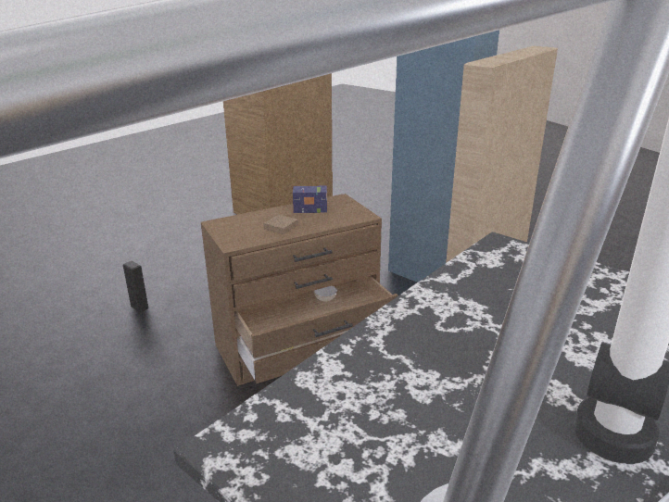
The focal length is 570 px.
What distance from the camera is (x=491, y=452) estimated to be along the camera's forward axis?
49.5 cm

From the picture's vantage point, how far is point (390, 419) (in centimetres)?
84.5

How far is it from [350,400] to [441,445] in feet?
0.504

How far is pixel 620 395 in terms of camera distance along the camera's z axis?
740 mm

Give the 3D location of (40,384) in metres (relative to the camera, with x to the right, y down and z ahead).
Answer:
(-0.996, 0.453, 1.917)

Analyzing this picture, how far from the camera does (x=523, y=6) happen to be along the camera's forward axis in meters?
0.316

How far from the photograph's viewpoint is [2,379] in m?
1.944

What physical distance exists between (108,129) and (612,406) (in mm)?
736

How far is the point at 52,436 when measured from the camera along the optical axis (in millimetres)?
1707

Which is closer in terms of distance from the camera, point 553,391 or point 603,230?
point 603,230

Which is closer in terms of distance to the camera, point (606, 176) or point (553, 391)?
point (606, 176)

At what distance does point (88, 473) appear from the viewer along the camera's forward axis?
1.584 m

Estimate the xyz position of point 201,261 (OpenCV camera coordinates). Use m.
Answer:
(-0.632, 0.050, 2.702)

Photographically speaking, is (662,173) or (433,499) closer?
(433,499)

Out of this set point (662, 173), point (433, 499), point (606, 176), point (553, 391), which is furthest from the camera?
point (553, 391)

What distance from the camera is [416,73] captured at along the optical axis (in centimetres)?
214.9

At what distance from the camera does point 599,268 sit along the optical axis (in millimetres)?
1250

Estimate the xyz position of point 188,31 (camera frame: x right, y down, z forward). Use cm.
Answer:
(-6.3, -9.5, 24.6)

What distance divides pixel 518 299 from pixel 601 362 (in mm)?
369

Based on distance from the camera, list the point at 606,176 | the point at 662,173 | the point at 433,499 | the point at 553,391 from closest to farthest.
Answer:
the point at 606,176 < the point at 433,499 < the point at 662,173 < the point at 553,391

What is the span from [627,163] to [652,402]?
0.446 m

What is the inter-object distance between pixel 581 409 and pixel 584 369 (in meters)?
0.151
